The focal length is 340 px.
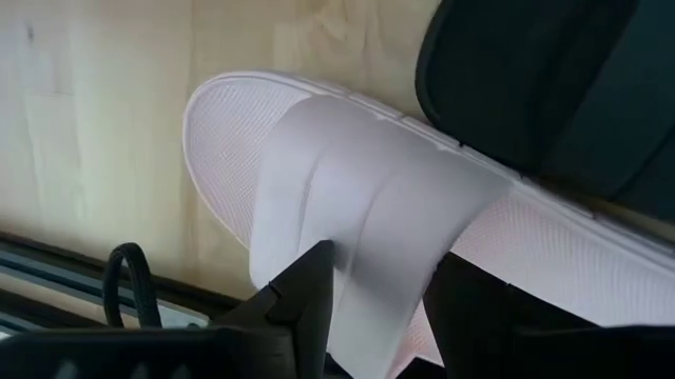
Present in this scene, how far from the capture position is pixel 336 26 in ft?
0.517

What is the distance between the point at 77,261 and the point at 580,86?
307 millimetres

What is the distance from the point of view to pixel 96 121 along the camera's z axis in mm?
214

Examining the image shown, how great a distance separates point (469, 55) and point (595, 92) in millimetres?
43

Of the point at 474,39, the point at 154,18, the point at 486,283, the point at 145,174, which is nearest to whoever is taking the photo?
the point at 486,283

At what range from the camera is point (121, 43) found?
19.4cm

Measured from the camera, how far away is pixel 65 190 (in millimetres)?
236

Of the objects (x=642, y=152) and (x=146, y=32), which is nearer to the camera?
(x=642, y=152)

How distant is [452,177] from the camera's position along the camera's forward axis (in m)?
0.100

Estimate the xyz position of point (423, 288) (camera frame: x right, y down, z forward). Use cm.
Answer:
(2.4, 2.7, 9.7)

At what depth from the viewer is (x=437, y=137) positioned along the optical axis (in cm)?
12.9

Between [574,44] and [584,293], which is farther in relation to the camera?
[584,293]

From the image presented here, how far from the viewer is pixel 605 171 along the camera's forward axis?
102mm

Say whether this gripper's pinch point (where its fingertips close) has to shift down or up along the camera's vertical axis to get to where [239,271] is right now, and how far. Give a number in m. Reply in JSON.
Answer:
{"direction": "down", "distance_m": 0.029}

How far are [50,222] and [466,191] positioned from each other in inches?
11.58

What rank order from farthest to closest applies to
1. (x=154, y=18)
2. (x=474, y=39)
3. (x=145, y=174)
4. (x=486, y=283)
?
(x=145, y=174) > (x=154, y=18) > (x=474, y=39) > (x=486, y=283)

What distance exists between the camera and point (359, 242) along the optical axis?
108mm

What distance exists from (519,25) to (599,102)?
0.040 m

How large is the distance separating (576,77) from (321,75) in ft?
0.342

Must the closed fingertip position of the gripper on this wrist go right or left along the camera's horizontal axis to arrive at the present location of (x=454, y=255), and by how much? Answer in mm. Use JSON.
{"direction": "right", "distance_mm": 20}

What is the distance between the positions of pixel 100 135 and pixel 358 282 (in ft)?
0.658

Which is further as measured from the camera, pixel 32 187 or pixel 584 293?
pixel 32 187

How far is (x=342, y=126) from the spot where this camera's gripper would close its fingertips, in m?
0.043

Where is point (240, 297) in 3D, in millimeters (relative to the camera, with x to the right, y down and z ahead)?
(-62, 65, 213)

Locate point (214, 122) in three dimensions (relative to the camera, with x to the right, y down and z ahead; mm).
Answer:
(-56, -32, 152)

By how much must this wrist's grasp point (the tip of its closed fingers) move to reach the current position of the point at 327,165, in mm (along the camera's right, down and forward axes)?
(-14, -28, 5)

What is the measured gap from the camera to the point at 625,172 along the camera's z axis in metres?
0.099
